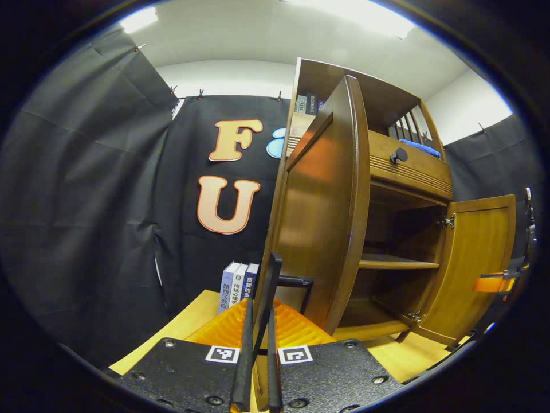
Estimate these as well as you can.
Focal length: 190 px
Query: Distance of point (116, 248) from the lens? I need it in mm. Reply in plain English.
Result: Point (116, 248) sits 540 mm from the camera.
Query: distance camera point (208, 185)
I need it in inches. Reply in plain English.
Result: Looking through the camera, point (208, 185) is about 30.5 in away.
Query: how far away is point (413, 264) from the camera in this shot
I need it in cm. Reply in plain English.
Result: Relative to the camera, point (413, 264) sits at a depth of 31.6 cm.
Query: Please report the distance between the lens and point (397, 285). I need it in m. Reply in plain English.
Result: The distance between the lens and point (397, 285) is 0.484 m.
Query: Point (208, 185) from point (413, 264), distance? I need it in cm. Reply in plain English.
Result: Measured in 3D, the distance from point (208, 185) to point (413, 264) is 81.3 cm.
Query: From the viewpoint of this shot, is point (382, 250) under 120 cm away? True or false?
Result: true
